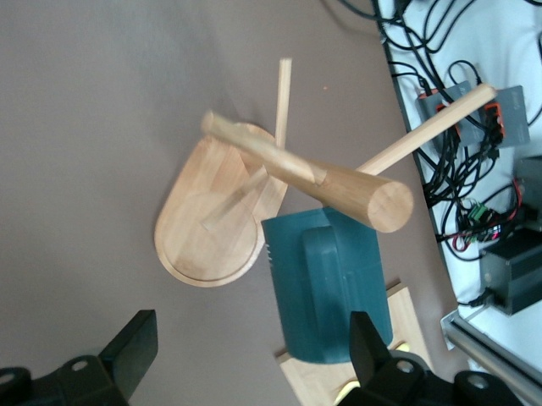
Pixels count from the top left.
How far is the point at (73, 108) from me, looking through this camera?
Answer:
34.8 centimetres
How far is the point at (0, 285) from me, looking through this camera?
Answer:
36.8 centimetres
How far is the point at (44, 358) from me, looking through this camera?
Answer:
40.2 centimetres
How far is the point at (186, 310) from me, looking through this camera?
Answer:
44.3 centimetres
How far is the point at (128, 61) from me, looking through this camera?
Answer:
35.2 centimetres
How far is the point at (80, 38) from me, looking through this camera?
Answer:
33.5 centimetres
